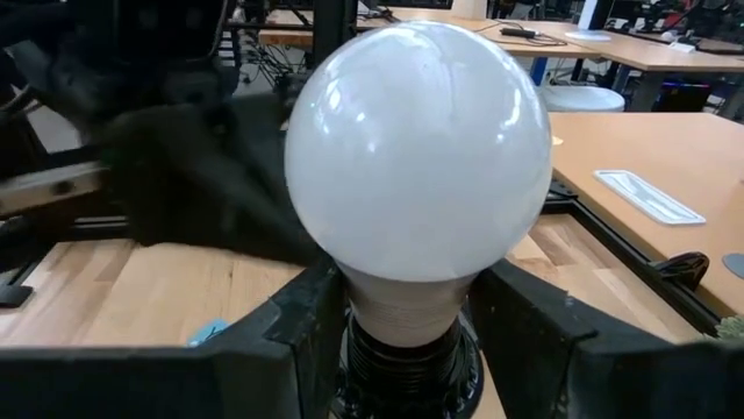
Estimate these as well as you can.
Question: distance from camera to the bulb at pixel (416, 153)? Use millimeters. Return JSON.
Answer: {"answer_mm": 63}

Question: Confirm or deny: the bulb at pixel (416, 153) is wider than 28 millimetres. Return JSON.
Answer: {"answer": true}

